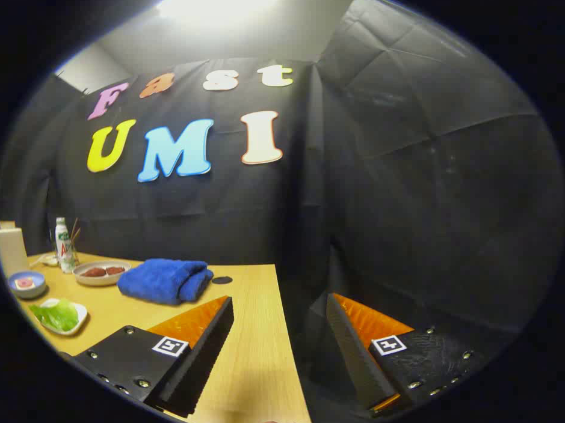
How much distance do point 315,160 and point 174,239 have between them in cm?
61.8

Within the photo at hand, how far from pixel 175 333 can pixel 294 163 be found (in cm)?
68.3

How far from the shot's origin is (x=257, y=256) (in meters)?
0.68

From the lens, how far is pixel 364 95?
1.545ft

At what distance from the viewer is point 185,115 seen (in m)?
0.66

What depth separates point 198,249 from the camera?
2.166 ft

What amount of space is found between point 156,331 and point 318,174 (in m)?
0.69

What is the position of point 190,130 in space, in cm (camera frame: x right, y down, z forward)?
(-36.4, -37.7, 66.3)

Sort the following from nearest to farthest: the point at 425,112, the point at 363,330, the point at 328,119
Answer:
1. the point at 363,330
2. the point at 425,112
3. the point at 328,119

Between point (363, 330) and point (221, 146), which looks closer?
point (363, 330)

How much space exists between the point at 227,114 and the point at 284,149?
0.927 feet

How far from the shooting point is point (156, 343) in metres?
0.05

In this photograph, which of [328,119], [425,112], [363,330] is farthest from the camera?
[328,119]

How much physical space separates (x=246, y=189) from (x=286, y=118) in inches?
13.04

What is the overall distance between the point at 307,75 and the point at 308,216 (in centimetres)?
57.7

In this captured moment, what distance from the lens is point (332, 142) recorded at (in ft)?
2.05

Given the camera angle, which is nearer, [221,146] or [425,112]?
[425,112]

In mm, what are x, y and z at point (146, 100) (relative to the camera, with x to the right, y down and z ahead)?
(-638, -614, 611)

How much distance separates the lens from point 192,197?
66.3cm

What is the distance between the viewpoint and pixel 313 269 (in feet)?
2.28

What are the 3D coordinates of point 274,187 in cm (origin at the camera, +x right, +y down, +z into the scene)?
(-2.7, -9.5, 67.9)

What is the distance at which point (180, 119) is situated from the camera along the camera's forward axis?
2.155ft
